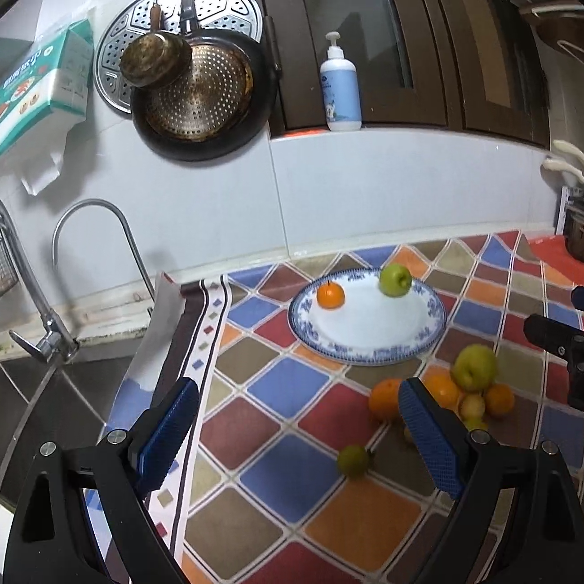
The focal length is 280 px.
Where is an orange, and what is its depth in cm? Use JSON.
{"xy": [385, 394], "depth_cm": 22.6}
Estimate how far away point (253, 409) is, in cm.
27.2
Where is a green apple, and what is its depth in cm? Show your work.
Pixel: (395, 278)
Edges: (395, 263), (395, 297)
Size in the image = 297 − 263 = 34 px
Physical size ≈ 4.9 cm
Distance from the camera = focal length × physical size ÷ size in the image = 280 × 4.9 ÷ 34 = 40.4 cm
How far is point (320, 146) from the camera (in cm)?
38.2
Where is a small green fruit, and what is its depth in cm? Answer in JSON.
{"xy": [355, 459], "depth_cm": 18.8}
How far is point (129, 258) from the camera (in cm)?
44.2
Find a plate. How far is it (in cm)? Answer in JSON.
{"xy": [374, 329], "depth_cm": 34.6}
